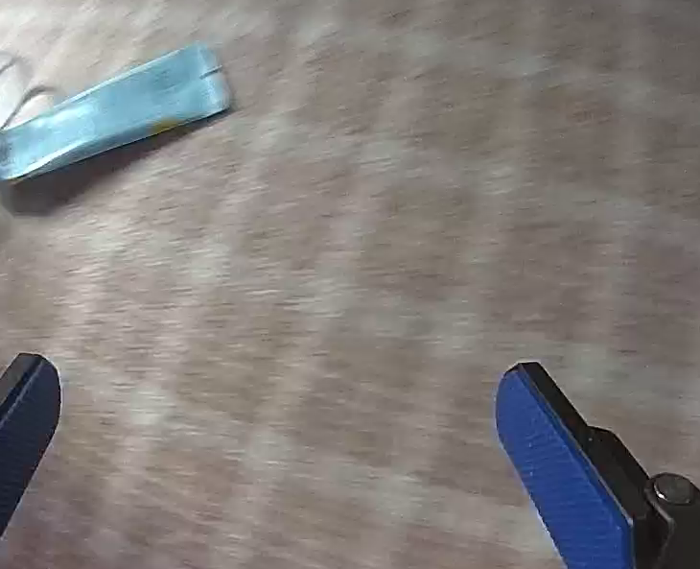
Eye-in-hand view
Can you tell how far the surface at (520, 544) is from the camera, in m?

approx. 0.15 metres

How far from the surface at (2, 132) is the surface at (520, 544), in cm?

approx. 23 centimetres

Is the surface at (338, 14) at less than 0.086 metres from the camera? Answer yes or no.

no

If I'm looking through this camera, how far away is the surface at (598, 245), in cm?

approx. 17 centimetres

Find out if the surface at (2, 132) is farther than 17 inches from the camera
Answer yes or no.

no

